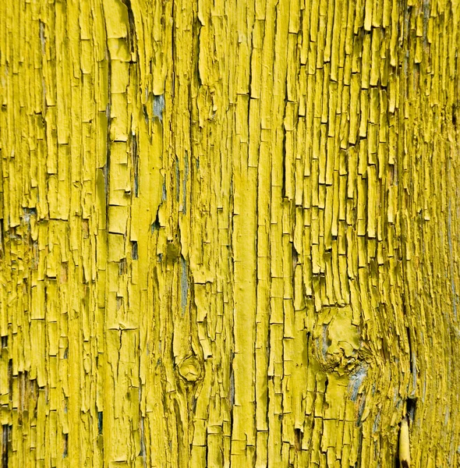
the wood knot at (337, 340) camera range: 0.275 m.
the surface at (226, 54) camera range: 0.273 m.
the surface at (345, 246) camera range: 0.277 m.
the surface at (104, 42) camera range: 0.270 m.
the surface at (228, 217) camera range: 0.276 m.
